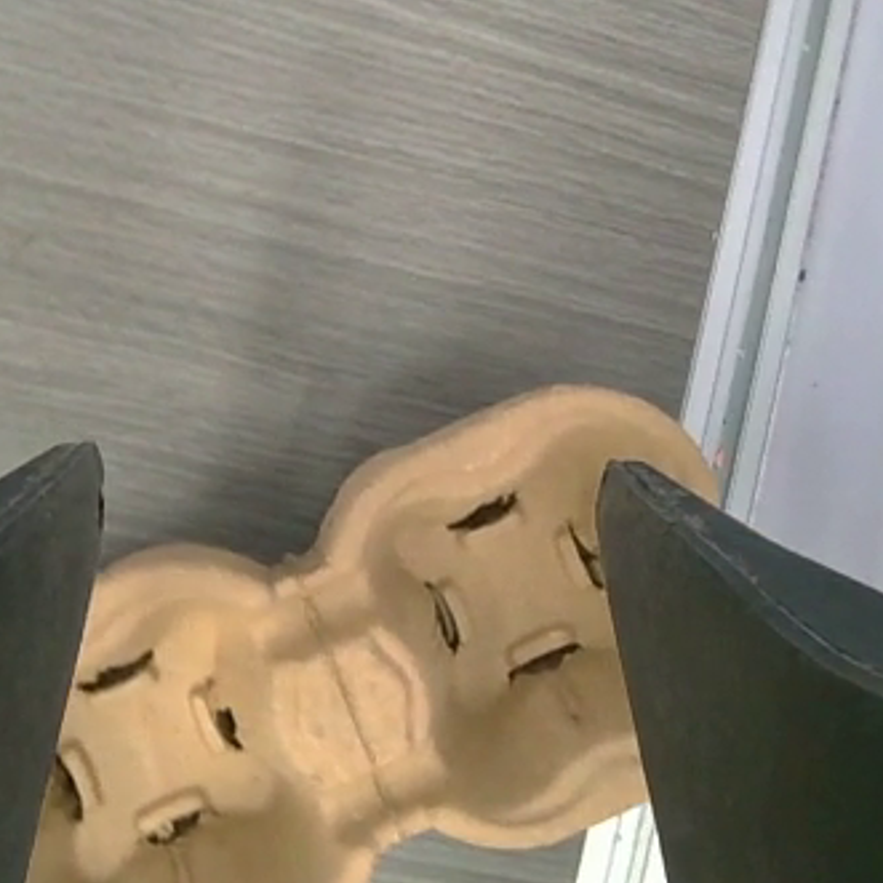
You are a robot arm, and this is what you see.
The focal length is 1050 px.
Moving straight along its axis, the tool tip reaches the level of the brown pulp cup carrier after 2 centimeters.
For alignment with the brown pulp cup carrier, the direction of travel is right.
